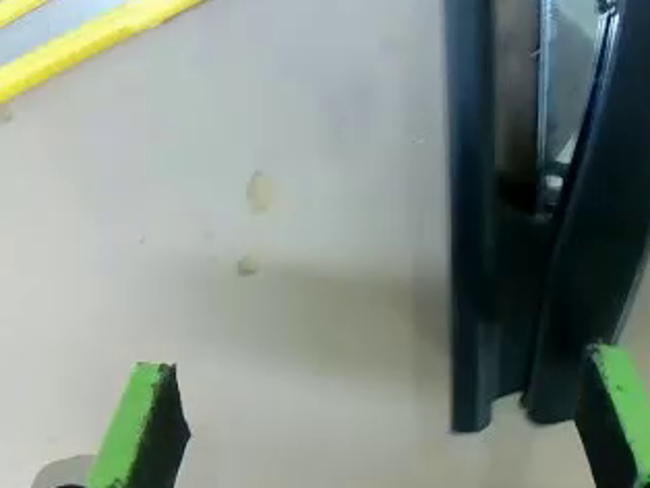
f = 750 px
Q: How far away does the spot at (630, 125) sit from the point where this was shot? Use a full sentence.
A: Measured from the camera, the spot at (630, 125) is 0.138 meters away.
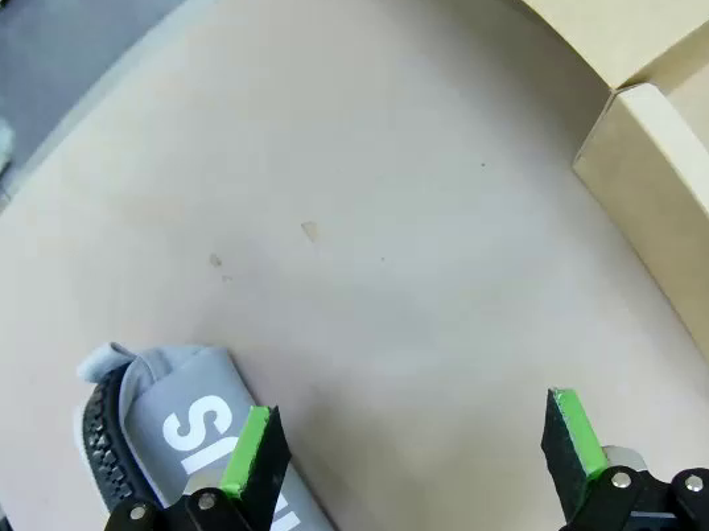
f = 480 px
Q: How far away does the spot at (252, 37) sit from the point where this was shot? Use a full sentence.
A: Measured from the camera, the spot at (252, 37) is 0.291 meters away.
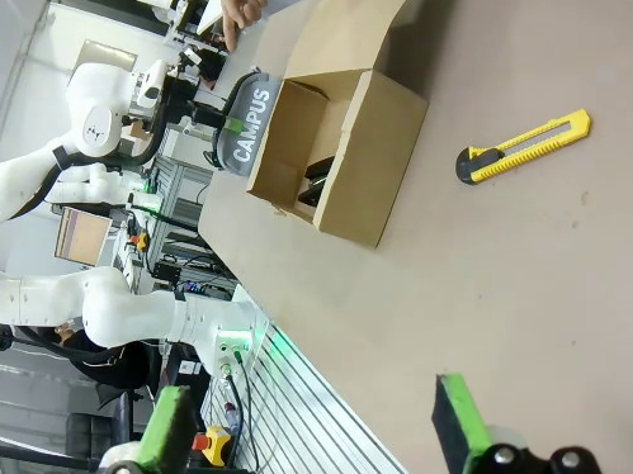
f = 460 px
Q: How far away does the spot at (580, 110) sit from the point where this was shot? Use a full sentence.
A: Measured from the camera, the spot at (580, 110) is 0.321 meters away.
